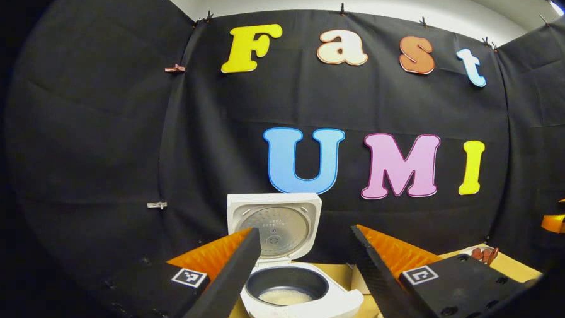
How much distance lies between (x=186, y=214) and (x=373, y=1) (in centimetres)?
168.0

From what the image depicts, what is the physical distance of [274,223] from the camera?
1.601 feet

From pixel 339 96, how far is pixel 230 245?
0.804 metres

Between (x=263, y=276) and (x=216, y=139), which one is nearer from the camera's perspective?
(x=263, y=276)

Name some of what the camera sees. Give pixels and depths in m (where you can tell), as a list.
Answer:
- white rice cooker (300, 310)
- dark inner pot (286, 286): 0.488 m

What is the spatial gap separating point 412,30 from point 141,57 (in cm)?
137.8

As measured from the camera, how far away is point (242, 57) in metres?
0.851

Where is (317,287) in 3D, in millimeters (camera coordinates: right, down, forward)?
(84, 400, 438)

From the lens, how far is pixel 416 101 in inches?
28.60

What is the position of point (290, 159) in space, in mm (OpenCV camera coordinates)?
(33, 5, 819)

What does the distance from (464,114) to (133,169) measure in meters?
1.566

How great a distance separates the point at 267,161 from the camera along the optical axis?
83.8 centimetres

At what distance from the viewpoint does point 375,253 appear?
0.101m

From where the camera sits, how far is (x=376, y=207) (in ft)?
2.504

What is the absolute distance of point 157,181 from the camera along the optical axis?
2.698 ft

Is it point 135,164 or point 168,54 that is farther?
point 168,54

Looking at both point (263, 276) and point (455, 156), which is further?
point (455, 156)

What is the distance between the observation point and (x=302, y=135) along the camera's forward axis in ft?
2.658
